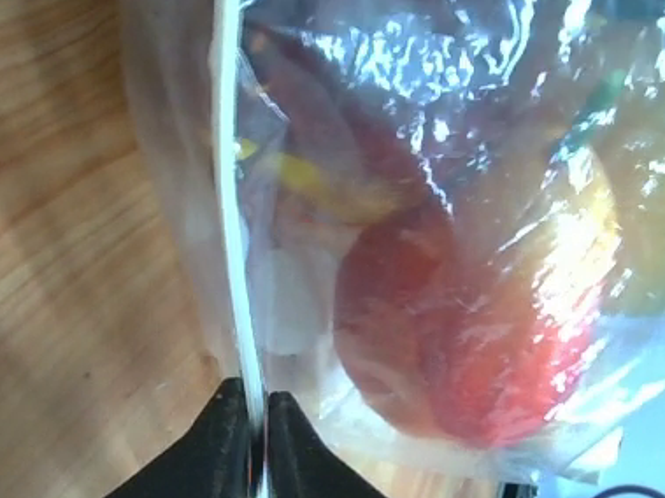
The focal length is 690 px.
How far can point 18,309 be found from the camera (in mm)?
132

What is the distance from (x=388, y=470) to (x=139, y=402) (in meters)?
0.179

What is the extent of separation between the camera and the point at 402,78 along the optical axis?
0.147 metres

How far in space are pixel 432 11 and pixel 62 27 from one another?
80mm

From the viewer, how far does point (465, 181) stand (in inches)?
5.74

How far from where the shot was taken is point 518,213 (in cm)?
14.5

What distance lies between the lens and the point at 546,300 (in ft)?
0.481

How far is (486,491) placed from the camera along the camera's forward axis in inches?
19.19

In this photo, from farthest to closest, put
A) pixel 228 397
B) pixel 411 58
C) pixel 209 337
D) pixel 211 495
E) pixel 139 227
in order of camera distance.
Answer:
1. pixel 209 337
2. pixel 139 227
3. pixel 411 58
4. pixel 228 397
5. pixel 211 495

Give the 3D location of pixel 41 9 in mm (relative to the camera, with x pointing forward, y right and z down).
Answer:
(145, -62, -51)

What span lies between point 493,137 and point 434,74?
0.059 feet

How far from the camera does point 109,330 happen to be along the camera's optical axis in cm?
15.5

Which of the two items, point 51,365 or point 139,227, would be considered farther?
point 139,227

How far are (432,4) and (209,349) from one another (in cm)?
10.4

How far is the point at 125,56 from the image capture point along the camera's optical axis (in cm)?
16.5

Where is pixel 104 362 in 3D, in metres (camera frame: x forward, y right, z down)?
(0.153, -0.053, 0.026)

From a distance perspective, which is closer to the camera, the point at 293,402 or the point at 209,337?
the point at 293,402

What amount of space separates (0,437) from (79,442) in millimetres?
21

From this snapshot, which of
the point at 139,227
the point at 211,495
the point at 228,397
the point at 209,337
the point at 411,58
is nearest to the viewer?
the point at 211,495

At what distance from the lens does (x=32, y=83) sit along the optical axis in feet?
0.462

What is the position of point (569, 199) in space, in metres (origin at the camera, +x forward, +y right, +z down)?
(0.145, 0.048, -0.010)

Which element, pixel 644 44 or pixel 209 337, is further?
pixel 209 337

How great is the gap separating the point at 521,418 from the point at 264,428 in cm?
6.3
